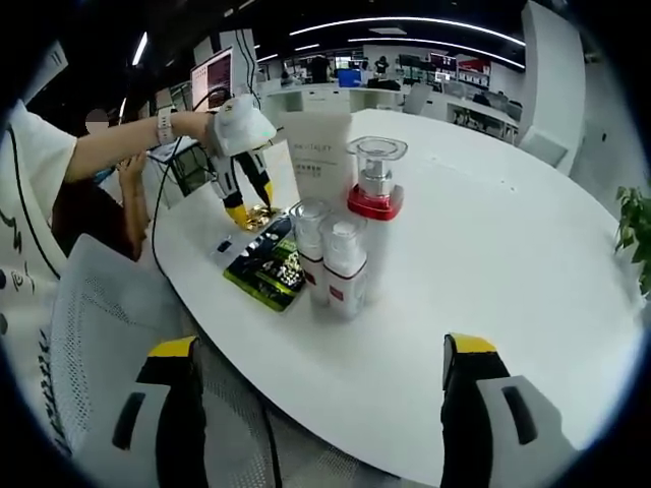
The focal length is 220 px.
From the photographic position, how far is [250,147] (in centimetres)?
24.4

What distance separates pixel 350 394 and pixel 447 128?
0.986 metres

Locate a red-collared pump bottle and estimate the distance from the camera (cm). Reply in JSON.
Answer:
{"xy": [375, 198], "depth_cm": 14.5}

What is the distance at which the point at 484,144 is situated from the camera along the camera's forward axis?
1.937 feet

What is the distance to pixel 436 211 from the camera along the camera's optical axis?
329 mm

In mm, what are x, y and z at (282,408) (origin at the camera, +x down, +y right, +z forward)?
(154, -38, 157)

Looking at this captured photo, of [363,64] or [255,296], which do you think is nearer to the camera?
[255,296]

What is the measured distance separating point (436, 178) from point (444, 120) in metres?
1.971

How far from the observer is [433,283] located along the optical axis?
9.29 inches

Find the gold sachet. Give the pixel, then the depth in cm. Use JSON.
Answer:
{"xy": [256, 217], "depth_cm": 35.7}

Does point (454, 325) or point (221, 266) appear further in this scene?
point (221, 266)

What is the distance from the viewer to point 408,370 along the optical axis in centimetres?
17.0

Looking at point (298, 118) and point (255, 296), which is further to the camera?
point (255, 296)

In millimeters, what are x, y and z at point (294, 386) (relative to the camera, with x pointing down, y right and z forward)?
(136, -27, 173)

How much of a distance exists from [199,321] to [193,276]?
85 mm

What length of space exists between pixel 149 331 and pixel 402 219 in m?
0.423

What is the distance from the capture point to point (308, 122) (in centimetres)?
13.8

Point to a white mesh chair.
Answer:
[93,324]

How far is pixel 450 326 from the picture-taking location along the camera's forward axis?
0.193 meters

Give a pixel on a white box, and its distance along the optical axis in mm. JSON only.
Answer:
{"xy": [317, 154], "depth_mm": 150}

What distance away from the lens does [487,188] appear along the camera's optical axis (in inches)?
14.68
